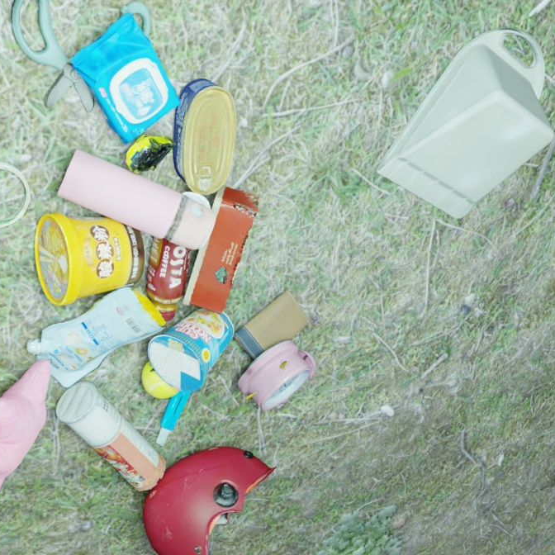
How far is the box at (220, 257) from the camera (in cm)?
106.9
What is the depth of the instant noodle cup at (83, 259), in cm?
99.1
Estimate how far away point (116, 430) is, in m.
1.14
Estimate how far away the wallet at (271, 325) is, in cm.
122.2
